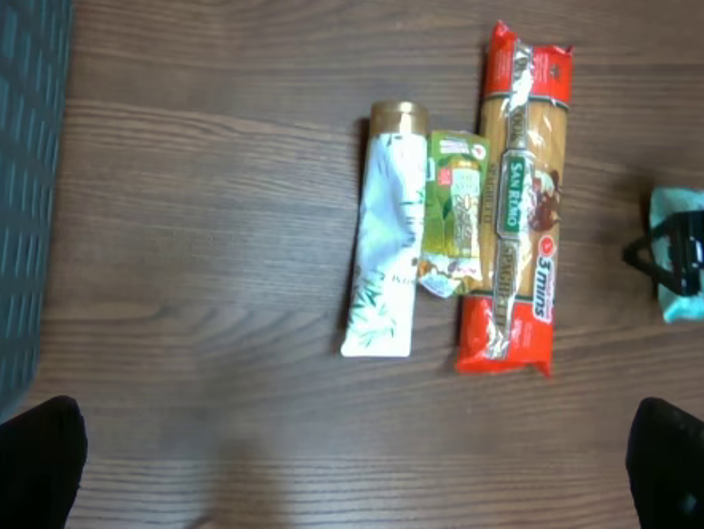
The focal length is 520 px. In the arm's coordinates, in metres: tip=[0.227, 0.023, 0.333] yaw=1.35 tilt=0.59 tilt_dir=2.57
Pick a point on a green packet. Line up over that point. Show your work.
Green packet: at (449, 273)
Spot straight below the gripper: (252, 321)
Gap right in the picture ≈ 0.158 m
Gap up in the picture ≈ 0.042 m
Picture right, in the arm's axes = (cos(yaw), sin(yaw)) = (cos(1.35), sin(1.35)) = (0.219, 0.976)
Picture up, in the arm's axes = (-sin(yaw), cos(yaw)) = (-0.976, 0.219)
Move = gap right × picture right + gap up × picture up = 0.158 × (0.219, 0.976) + 0.042 × (-0.976, 0.219) = (-0.006, 0.163) m
New position = tip + move = (0.227, 0.023) + (-0.006, 0.163) = (0.221, 0.186) m
Distance to move = √((-0.006)² + 0.163²) = 0.163 m
Already lined up (within 0.02 m)? 0.163 ≥ 0.02, so no
